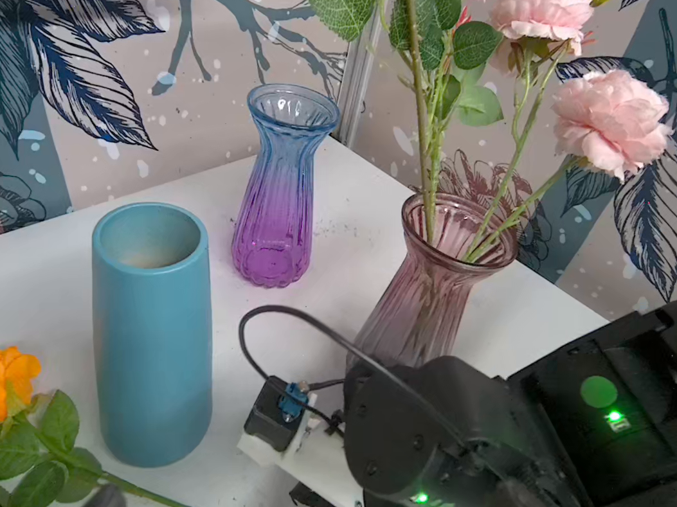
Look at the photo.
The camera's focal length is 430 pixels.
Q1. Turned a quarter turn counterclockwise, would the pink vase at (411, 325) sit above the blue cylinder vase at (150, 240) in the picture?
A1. Yes.

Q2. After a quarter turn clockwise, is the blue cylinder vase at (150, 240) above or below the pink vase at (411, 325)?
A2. Above.

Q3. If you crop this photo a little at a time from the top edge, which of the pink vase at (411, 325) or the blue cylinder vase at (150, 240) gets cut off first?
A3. The blue cylinder vase.

